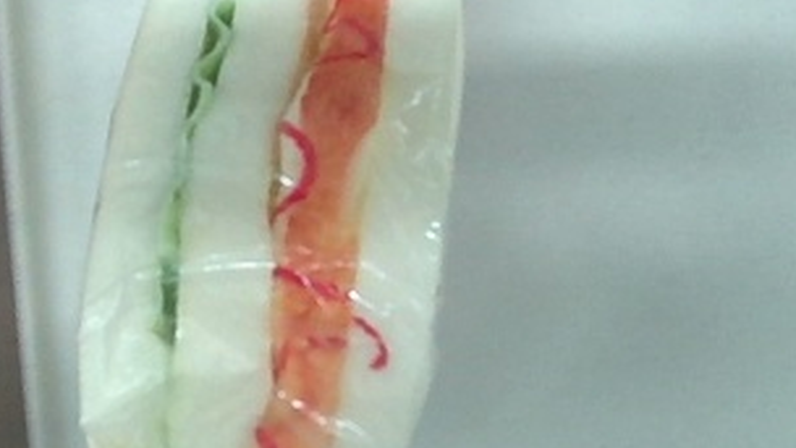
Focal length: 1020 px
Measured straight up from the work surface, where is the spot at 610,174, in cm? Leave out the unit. 0.0
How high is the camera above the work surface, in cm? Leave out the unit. 27.1
